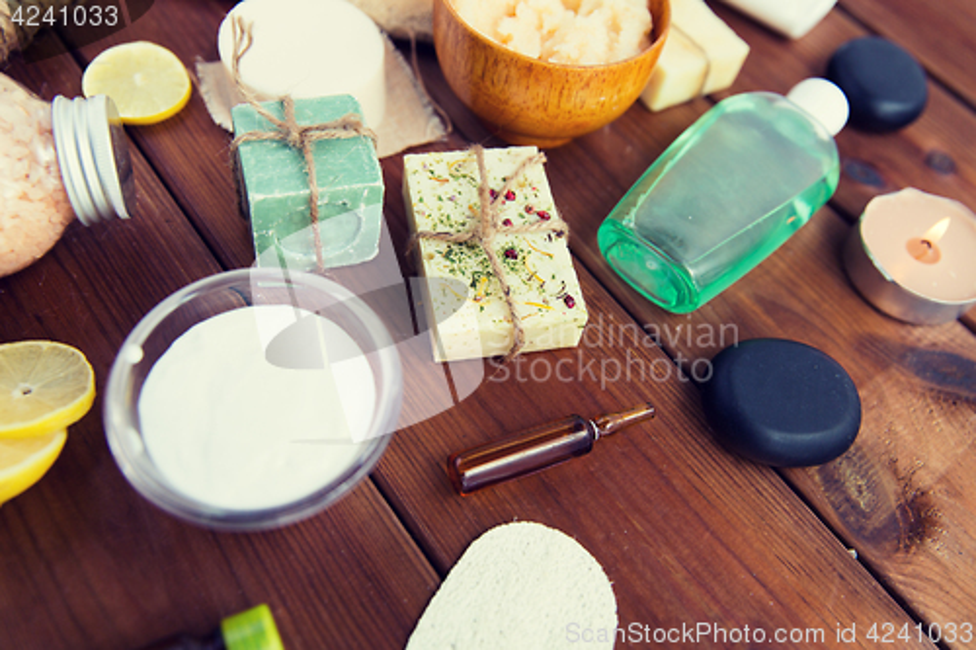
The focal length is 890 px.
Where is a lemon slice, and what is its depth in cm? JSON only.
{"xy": [139, 81], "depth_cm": 41.3}
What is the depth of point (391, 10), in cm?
44.5
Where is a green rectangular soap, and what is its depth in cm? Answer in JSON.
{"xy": [293, 192], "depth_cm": 34.3}
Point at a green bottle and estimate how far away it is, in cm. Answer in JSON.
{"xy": [727, 194], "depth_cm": 40.2}
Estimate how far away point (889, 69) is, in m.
0.48
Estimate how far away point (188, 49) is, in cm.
43.9
